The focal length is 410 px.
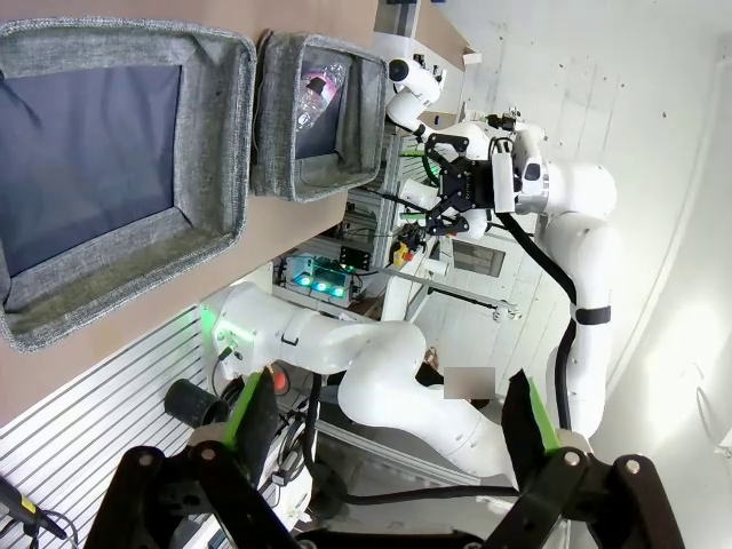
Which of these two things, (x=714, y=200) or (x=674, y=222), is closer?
(x=714, y=200)

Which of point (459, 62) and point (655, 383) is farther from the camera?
point (655, 383)

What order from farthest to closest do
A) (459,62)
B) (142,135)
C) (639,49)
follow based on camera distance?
(639,49) > (459,62) > (142,135)

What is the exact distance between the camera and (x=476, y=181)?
1.852 feet

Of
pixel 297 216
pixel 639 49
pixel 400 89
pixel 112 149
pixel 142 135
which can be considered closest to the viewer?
pixel 112 149

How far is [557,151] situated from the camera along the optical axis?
2822 mm

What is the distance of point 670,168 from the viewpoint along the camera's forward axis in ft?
8.24

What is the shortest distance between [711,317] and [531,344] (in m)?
1.69

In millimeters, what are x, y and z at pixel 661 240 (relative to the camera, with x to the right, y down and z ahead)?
(2311, -318, 2740)

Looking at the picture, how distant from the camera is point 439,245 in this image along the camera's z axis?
265.5cm

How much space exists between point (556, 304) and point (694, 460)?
1.77 metres

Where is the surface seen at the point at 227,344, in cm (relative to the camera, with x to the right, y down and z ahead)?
(-28.9, 12.8, 79.3)

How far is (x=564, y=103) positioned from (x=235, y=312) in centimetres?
287.8

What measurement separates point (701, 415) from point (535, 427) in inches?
107.27

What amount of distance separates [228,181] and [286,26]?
256 mm

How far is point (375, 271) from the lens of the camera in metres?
1.87

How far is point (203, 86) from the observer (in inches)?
14.82

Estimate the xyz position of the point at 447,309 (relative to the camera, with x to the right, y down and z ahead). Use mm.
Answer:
(681, 255, 3656)

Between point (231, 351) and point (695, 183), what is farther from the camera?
point (695, 183)

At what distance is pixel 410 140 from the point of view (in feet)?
5.55

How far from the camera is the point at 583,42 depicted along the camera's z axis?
7.926 ft

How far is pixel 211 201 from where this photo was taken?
1.417ft

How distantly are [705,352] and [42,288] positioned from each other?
300.2 cm
